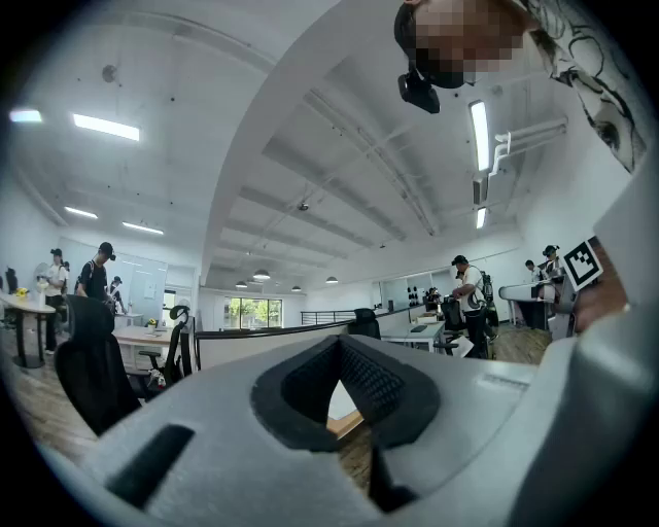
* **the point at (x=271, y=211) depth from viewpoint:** 3932mm
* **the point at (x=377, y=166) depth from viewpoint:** 2395mm
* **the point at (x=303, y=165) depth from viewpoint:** 2638mm
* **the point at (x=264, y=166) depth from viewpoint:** 2585mm
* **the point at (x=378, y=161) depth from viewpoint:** 2348mm
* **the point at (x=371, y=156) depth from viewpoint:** 2252mm
